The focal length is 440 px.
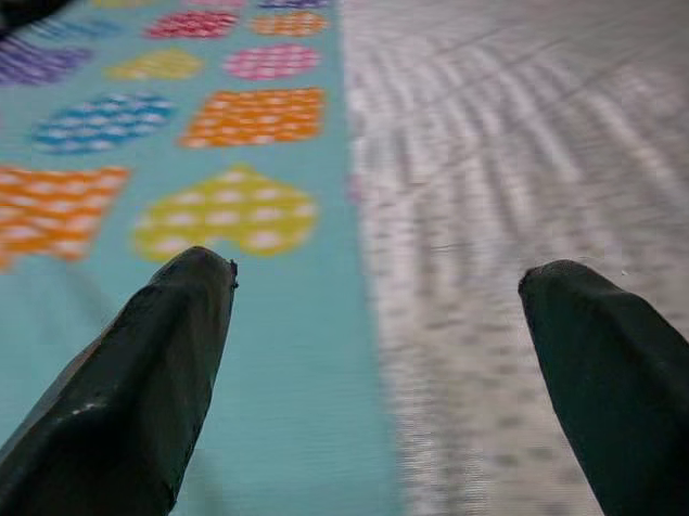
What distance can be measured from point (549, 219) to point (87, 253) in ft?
1.067

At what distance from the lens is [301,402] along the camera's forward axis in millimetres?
210

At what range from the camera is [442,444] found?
0.652 ft

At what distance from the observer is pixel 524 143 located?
0.403 metres

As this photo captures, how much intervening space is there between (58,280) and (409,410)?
0.230 metres

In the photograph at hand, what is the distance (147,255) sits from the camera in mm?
294

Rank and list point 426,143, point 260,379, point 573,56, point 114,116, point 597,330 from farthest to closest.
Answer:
point 573,56 → point 114,116 → point 426,143 → point 260,379 → point 597,330

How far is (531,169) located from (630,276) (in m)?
0.130

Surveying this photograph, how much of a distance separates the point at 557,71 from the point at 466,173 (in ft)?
0.935

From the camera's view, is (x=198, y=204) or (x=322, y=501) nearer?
(x=322, y=501)

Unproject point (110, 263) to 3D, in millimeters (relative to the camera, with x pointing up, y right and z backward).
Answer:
(-4, -154, -288)

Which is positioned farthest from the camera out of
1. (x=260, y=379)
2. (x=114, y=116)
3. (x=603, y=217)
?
(x=114, y=116)

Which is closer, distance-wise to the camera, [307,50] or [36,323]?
[36,323]

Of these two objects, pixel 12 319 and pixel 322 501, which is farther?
pixel 12 319

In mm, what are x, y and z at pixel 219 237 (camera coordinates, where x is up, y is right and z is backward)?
(14, -87, -306)

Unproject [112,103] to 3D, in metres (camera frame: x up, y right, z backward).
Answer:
(0.177, -0.266, -0.499)

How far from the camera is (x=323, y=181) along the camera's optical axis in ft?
1.180

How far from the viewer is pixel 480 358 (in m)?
0.232

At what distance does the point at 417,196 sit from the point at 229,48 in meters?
0.454

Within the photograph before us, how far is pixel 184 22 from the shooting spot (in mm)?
742

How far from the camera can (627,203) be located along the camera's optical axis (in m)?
0.330

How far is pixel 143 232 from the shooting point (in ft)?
1.030

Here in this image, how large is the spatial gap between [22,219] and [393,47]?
1.686 ft
